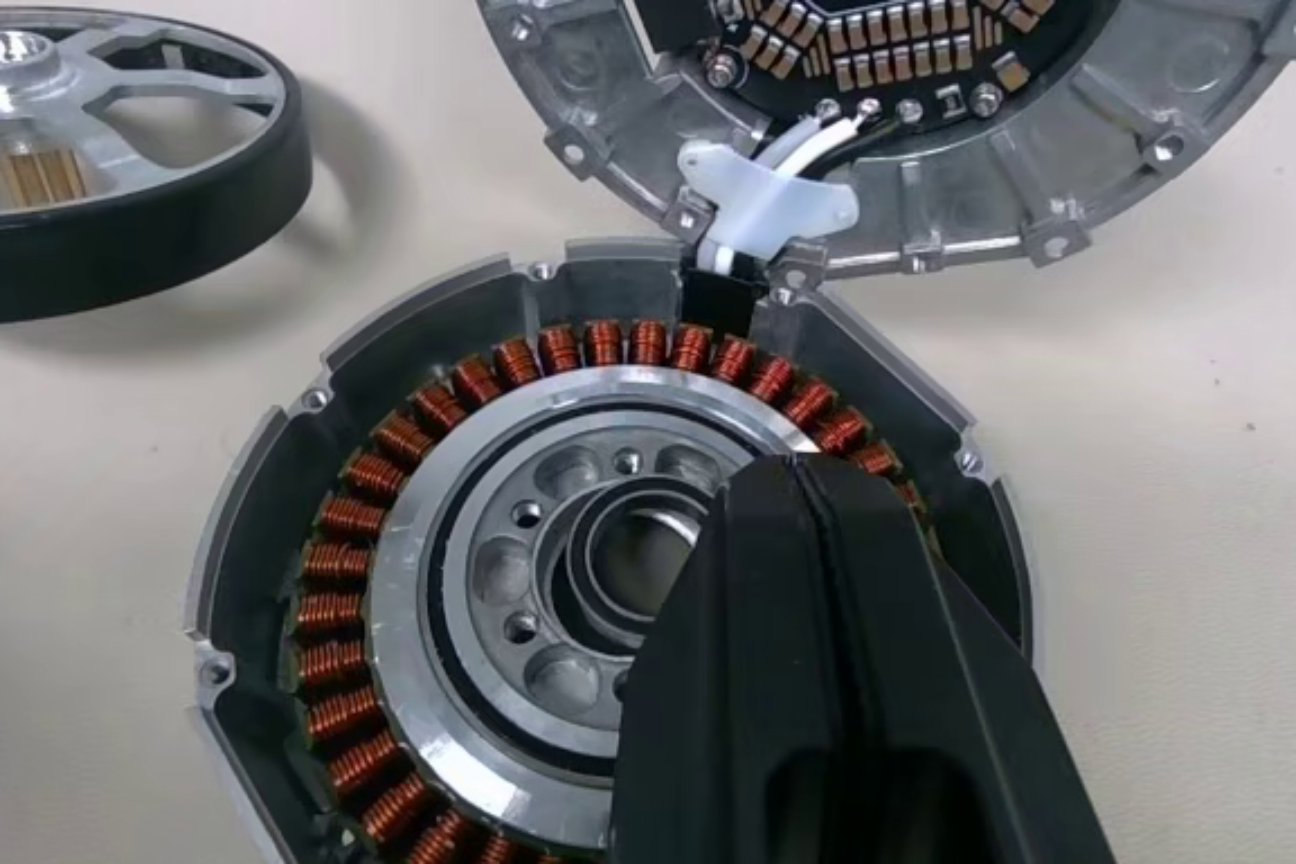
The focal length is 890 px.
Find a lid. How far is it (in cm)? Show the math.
Location: (1009, 39)
Edges: (507, 64), (1285, 64)
Size in pixels = 1285 - 507 = 778 px
Actual size ≈ 8.7 cm
Distance from the camera = focal length * actual size / size in pixels = 890 * 8.7 / 778 = 10.0 cm
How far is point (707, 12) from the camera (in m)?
0.103
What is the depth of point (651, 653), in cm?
6.6
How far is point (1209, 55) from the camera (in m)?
0.095
